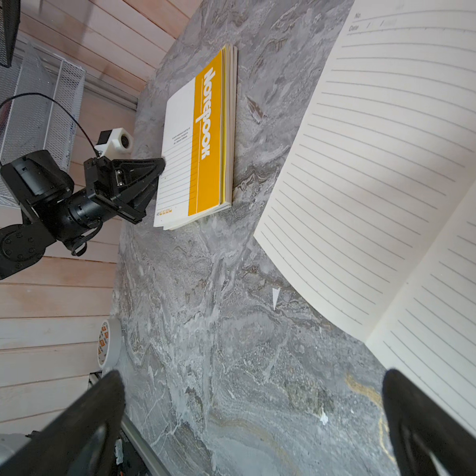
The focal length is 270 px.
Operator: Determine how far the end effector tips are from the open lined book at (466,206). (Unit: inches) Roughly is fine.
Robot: 6
